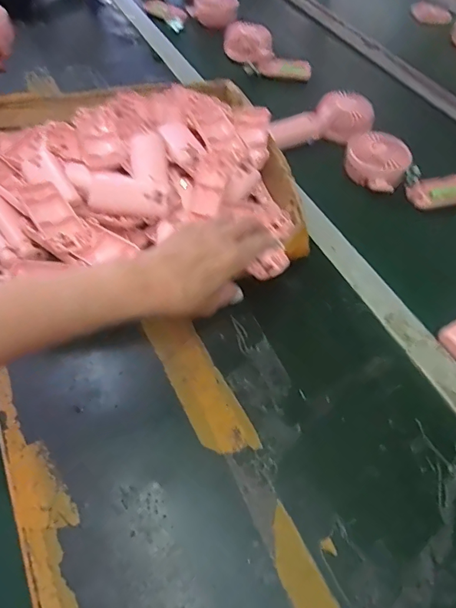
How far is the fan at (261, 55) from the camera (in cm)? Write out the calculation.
Edges: (229, 24), (307, 81)
Actual size ≈ 18.4 cm
Size in pixels = √((307 − 229)² + (81 − 24)²) = 97 px
Focal length ≈ 450 px
Distance from the camera = focal length × actual size ÷ size in pixels = 450 × 18.4 ÷ 97 = 85.4 cm
